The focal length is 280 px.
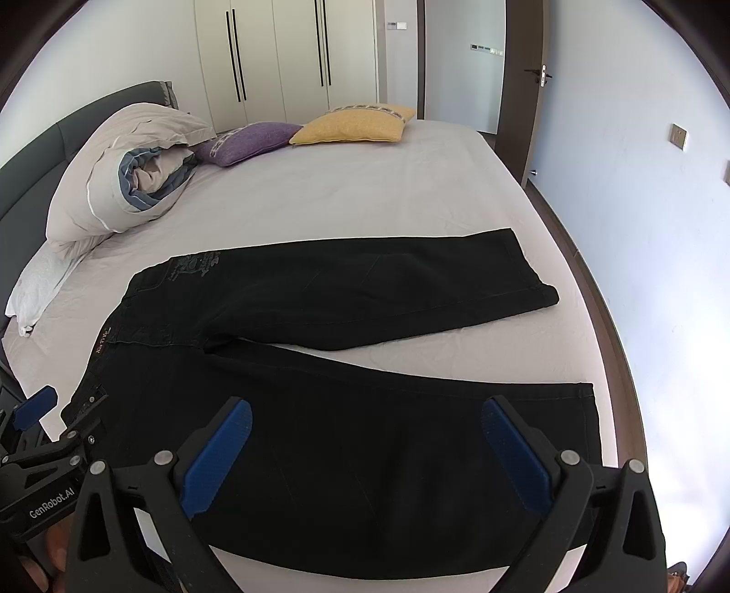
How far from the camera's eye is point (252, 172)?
0.727 metres

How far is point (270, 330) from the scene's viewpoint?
32.0cm

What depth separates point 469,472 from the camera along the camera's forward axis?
0.665ft

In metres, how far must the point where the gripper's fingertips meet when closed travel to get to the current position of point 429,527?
0.154

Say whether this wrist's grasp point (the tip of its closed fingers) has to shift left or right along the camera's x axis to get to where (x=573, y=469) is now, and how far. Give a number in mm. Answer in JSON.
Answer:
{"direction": "right", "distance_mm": 59}

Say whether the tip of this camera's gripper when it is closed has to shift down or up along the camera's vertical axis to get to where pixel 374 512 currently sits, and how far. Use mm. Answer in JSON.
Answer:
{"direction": "down", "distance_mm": 129}

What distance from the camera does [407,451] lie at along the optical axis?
0.222 m

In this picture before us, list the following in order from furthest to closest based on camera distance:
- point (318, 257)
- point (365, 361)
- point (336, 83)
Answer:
point (336, 83)
point (318, 257)
point (365, 361)

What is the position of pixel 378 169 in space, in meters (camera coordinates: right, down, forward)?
(0.030, -0.354, 0.615)

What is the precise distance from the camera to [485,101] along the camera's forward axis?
2.096m

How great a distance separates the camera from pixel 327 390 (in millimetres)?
268

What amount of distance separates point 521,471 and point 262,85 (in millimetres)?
2300

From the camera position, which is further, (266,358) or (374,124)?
(374,124)

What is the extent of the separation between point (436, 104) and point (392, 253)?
278.5 centimetres

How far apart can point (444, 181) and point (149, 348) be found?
0.644m

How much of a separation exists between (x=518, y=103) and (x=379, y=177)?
1.546 metres

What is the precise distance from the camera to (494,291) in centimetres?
32.8

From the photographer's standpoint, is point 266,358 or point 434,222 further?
point 434,222

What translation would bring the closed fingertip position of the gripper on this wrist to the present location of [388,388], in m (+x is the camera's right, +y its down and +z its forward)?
(0.021, 0.034, 0.136)

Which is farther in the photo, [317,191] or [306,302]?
[317,191]

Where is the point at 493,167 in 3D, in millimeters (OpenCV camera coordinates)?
(319, -371, 578)

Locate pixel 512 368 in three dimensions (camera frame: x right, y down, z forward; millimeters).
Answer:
(162, 58, 275)

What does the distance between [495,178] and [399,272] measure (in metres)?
0.417

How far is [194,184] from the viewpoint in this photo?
76.5 cm

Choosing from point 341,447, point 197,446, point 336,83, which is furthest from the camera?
point 336,83

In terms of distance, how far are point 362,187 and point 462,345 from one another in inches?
16.84

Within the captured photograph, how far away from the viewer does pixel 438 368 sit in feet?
0.926
